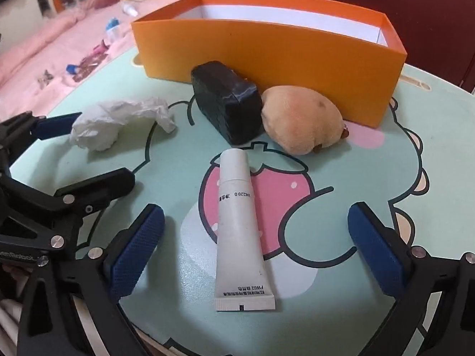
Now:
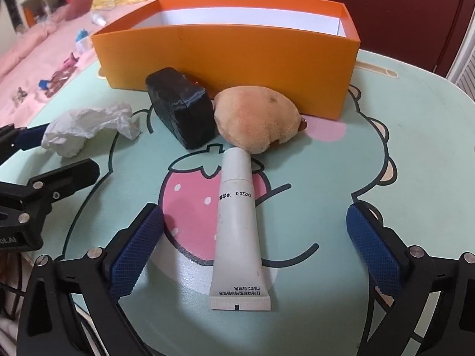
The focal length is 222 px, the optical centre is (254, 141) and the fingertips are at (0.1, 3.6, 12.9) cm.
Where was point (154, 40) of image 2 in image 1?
[197, 33]
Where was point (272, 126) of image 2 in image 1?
[319, 130]
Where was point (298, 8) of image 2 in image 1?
[339, 14]
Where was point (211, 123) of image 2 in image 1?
[257, 120]
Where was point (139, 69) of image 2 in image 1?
[180, 60]
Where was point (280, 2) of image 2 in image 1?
[321, 6]
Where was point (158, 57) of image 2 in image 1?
[199, 50]
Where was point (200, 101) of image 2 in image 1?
[251, 97]
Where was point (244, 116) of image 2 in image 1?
[293, 117]
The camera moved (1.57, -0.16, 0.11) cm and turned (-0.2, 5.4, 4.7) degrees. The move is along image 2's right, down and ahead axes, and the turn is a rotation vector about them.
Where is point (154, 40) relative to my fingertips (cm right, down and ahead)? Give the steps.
Same point in image 1: (197, 33)
Lens distortion: too large to triangulate
Depth by eye ≈ 14.7 cm
Right of the camera ≈ -7.8 cm
Down from the camera ≈ -7.9 cm
Offset = (right, down, depth) - fingertips = (-7.8, -7.9, 14.7) - (0.1, 3.6, 12.9) = (-7.9, -11.5, 1.8) cm
Between the fingers? no
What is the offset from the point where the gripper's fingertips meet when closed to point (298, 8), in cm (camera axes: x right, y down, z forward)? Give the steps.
Same point in image 1: (339, 14)
Lens distortion: too large to triangulate
Depth by eye ≈ 21.1 cm
Right of the camera ≈ 4.9 cm
Down from the camera ≈ -14.8 cm
Offset = (right, down, depth) - fingertips = (4.9, -14.8, 21.1) - (0.1, 3.6, 12.9) = (4.8, -18.4, 8.2) cm
Between the fingers? no
